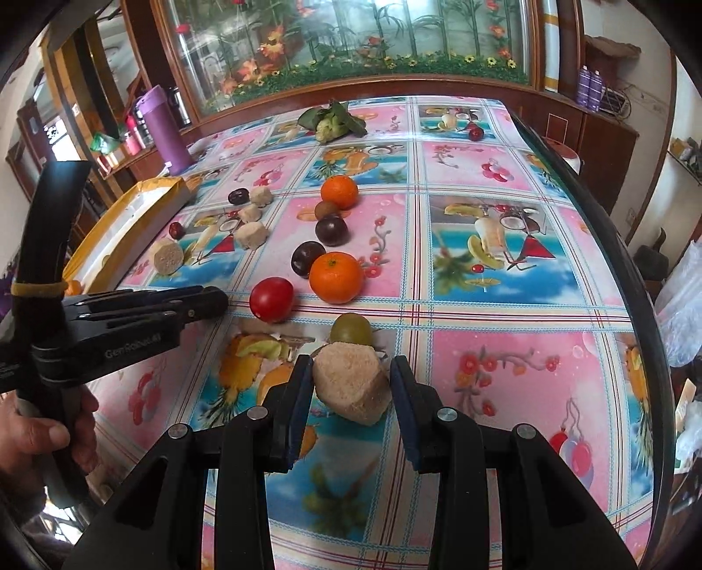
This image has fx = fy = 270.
Q: Suppose the orange located at column 334, row 274 is centered in the frame; which way should the camera turn to center the purple flask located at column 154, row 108 instead, right or left?
A: left
Q: If the green round fruit located at column 352, row 329 were nudged slightly to the right from the camera's view, would the green round fruit located at column 352, row 329 and the purple flask end up further apart or closer together?
A: further apart
Q: If depth keying removed only the more distant of the orange located at column 334, row 274 and the purple flask, would the purple flask stay in the picture?
A: no
Q: Would the lens need a longer focus distance for the purple flask than for the red tomato located at column 271, row 299?
A: yes
